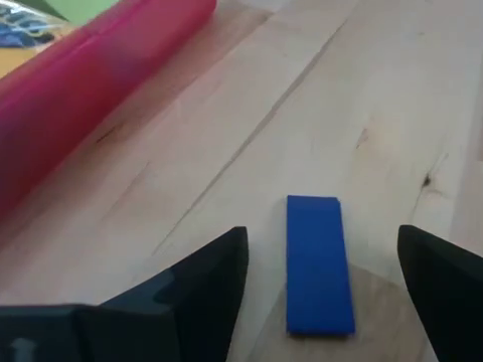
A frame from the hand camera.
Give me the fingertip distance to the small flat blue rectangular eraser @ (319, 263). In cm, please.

About 0.7 cm

